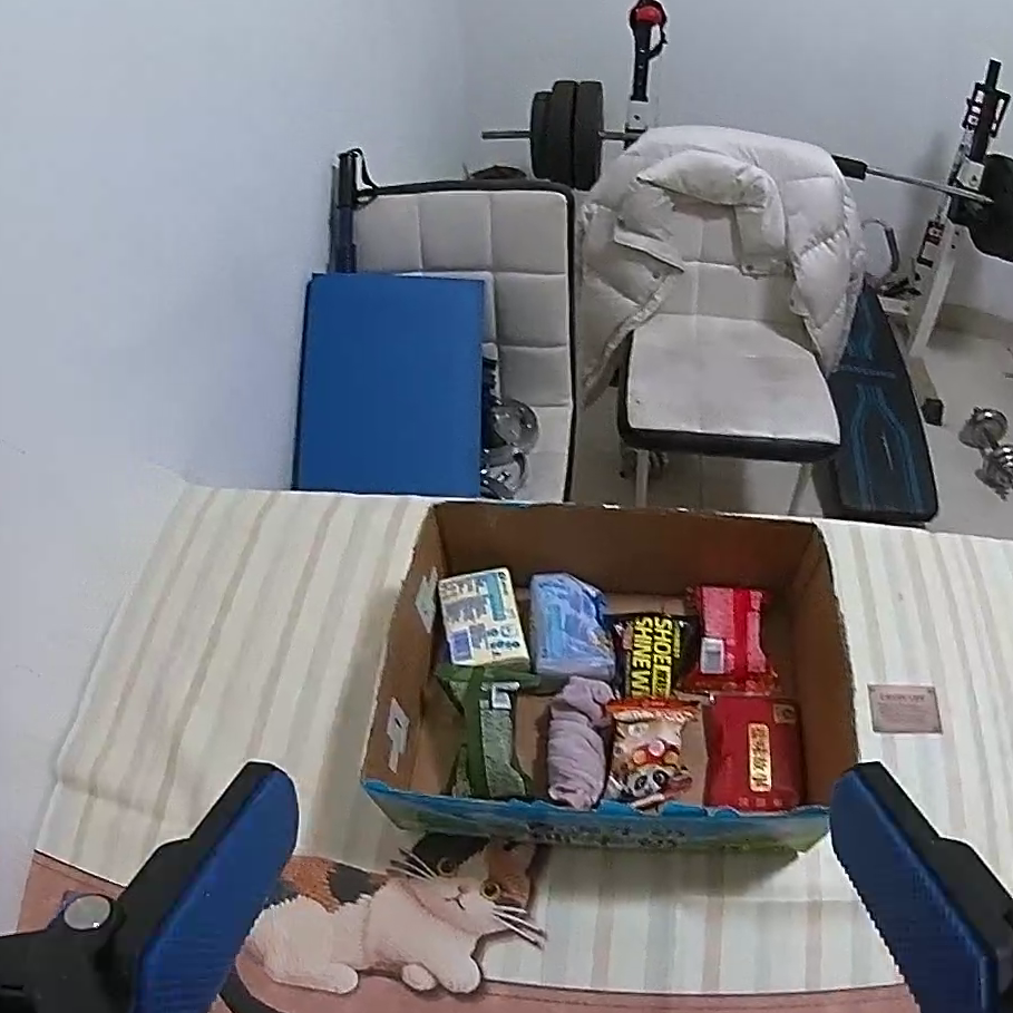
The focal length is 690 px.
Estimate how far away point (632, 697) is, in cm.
53.5
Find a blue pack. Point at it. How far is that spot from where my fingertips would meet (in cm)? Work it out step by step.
Where the fingertips would meet: pixel (550, 744), depth ~ 13.1 cm
Blue pack: pixel (570, 624), depth ~ 55.4 cm
Forward = object depth - fingertip depth = 55.4 - 13.1 = 42.3 cm
Right of the fingertips ~ 1.5 cm
Down from the fingertips ~ 1.3 cm
Straight-line distance = sqrt(forward**2 + right**2 + down**2) = sqrt(42.3**2 + 1.5**2 + 1.3**2) = 42.3 cm
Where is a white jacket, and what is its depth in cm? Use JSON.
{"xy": [819, 225], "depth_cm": 115.8}
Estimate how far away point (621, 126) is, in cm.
160.1
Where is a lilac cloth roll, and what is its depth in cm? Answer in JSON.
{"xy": [578, 739], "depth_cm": 49.3}
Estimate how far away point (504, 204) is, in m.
0.976
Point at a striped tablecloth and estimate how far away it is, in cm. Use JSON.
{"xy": [222, 616], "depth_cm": 61.0}
